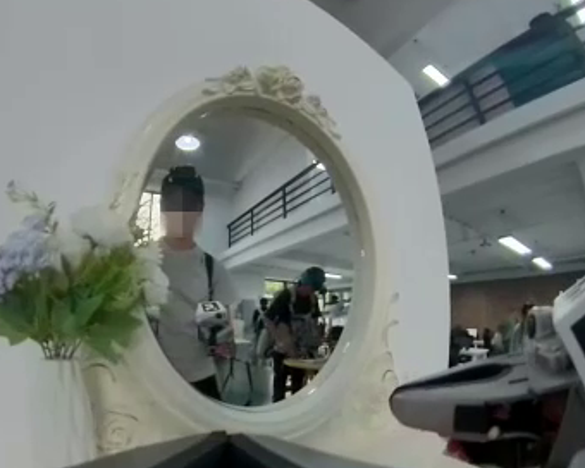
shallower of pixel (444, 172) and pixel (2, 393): Pixel (2, 393).
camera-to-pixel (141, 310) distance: 23.9 cm.
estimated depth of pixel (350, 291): 55.6 cm.
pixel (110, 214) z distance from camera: 19.2 cm.
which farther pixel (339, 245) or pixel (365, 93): Pixel (365, 93).
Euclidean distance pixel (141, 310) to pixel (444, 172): 333.8 cm.
